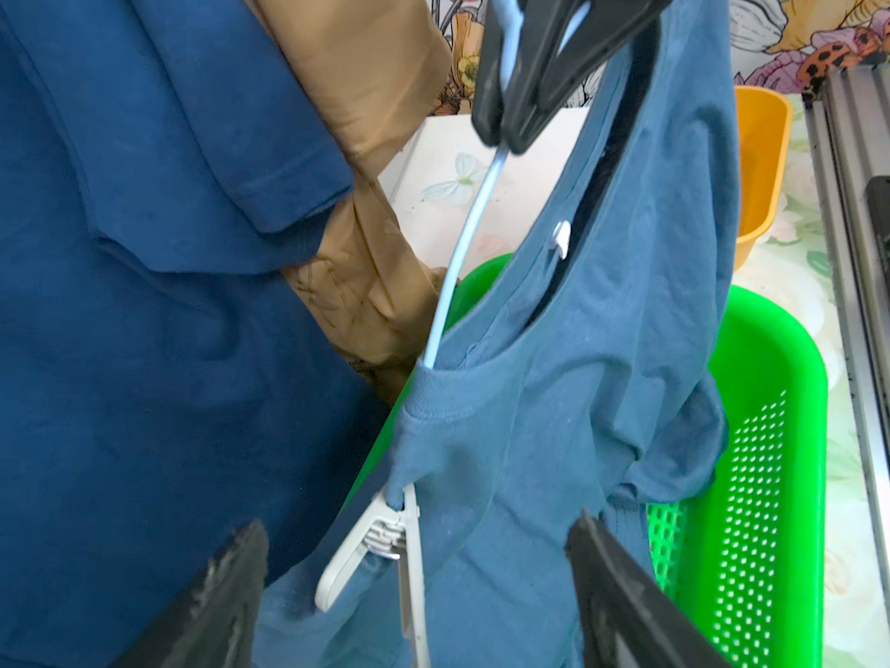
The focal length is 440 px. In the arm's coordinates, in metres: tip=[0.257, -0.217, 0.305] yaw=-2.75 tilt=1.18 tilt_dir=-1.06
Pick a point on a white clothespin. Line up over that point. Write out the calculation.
White clothespin: pixel (347, 562)
Where the gripper would land: (530, 641)
Error right in the picture ≈ -0.046 m
Error up in the picture ≈ 0.010 m
Picture right, in the arm's axes = (cos(yaw), sin(yaw)) = (cos(-2.75), sin(-2.75)) = (-0.924, -0.382)
Picture up, in the arm's axes = (-sin(yaw), cos(yaw)) = (0.382, -0.924)
Move = error right · picture right + error up · picture up = -0.046 · (-0.924, -0.382) + 0.010 · (0.382, -0.924) = (0.046, 0.008) m
Target = tip + move = (0.257, -0.217) + (0.046, 0.008) = (0.303, -0.209) m
Length of the move = √(0.046² + 0.008²) = 0.047 m
Lined up before the move (within 0.02 m)? 0.047 ≥ 0.02, so no
